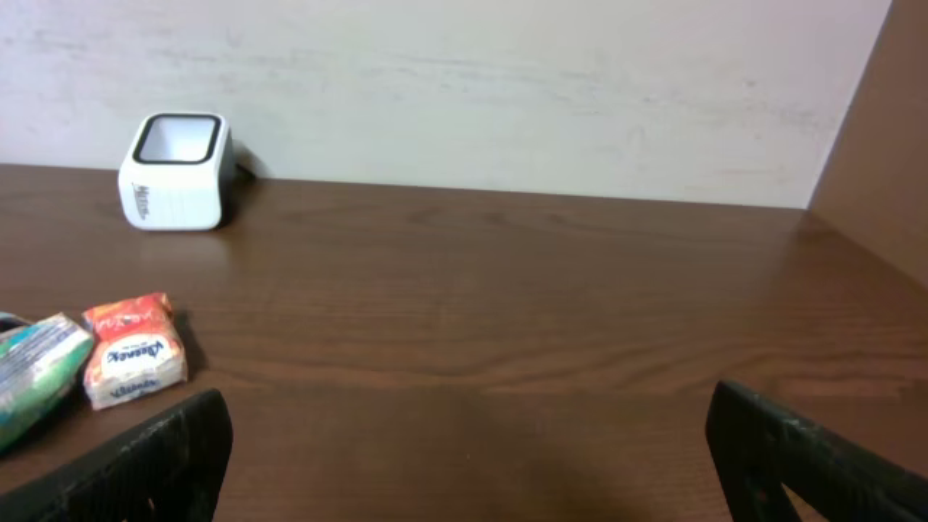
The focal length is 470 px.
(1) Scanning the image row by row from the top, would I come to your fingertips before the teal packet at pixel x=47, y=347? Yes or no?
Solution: No.
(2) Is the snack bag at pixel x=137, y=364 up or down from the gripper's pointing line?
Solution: Down.
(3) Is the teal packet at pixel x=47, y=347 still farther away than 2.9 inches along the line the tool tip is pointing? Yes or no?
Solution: Yes.
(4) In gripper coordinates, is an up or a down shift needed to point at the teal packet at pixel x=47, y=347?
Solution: Down.
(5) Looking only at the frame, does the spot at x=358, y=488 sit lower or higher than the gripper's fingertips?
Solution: Lower.
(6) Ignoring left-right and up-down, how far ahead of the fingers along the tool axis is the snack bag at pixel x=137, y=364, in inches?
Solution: 6.1 inches.
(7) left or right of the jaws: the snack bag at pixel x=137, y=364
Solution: Left.
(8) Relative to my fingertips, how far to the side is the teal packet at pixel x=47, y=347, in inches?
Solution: Left 9.1 inches.
